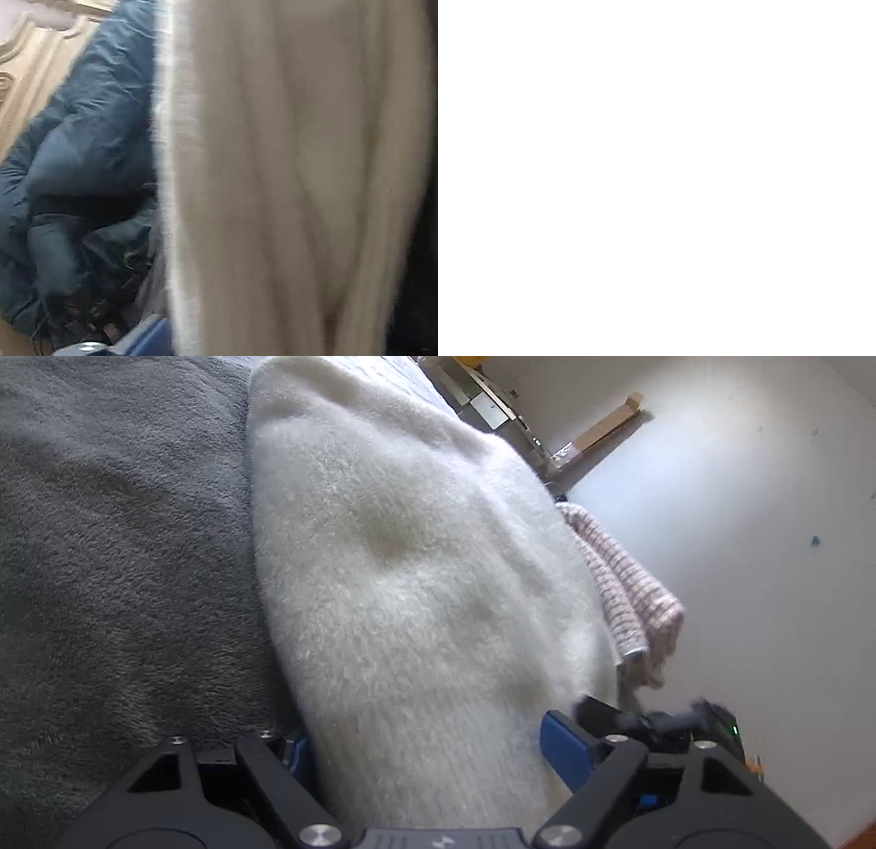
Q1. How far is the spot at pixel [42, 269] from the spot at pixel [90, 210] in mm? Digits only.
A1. 170

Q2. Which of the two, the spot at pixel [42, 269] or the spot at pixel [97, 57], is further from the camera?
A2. spot at pixel [97, 57]

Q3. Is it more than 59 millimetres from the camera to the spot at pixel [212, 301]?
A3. yes

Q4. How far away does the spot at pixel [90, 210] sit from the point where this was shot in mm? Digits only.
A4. 1042

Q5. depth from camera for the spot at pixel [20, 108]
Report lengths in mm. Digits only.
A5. 1672

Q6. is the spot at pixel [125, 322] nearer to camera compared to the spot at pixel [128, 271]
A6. yes

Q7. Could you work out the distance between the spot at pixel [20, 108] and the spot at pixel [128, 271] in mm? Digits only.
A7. 1037

